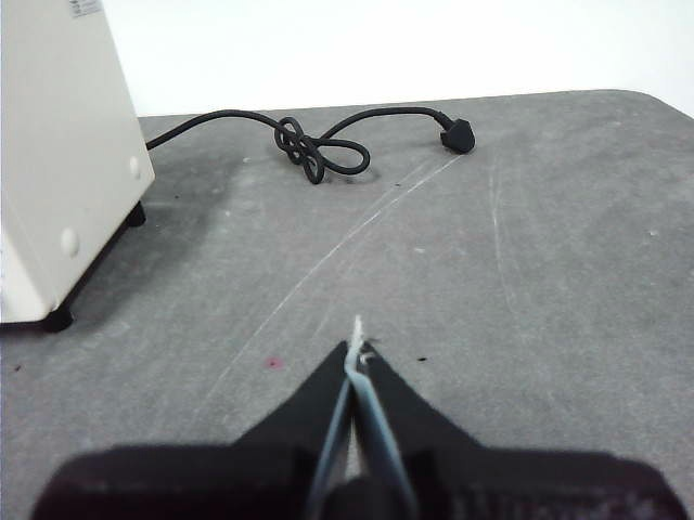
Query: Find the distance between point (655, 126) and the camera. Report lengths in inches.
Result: around 23.2in
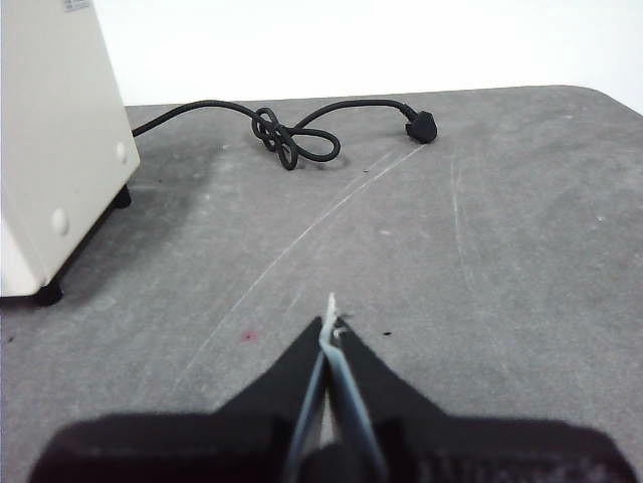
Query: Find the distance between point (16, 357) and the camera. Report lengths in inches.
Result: around 11.4in
